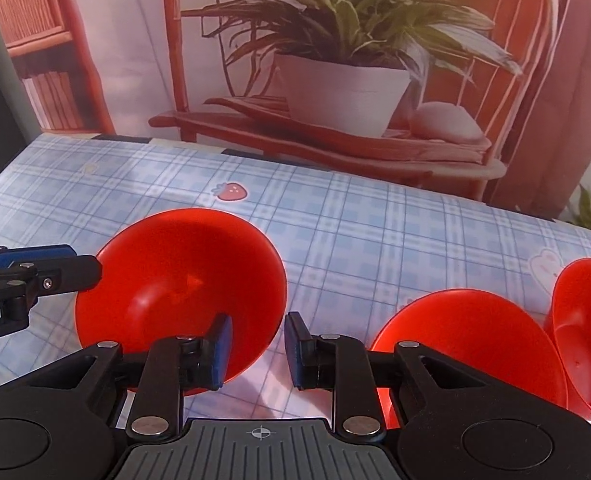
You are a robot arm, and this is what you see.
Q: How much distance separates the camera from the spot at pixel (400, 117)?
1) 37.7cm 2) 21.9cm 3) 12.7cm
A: 1
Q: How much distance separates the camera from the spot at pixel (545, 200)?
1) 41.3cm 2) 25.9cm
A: 1
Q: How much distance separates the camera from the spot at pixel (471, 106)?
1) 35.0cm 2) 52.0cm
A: 1
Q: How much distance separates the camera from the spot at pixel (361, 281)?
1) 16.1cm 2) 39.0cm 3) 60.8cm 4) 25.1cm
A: 4
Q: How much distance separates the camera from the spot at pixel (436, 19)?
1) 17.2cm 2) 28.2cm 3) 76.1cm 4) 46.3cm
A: 2
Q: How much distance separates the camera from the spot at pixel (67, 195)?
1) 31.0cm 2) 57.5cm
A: 1
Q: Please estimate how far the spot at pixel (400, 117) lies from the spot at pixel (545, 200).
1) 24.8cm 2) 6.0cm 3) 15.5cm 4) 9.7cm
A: 1
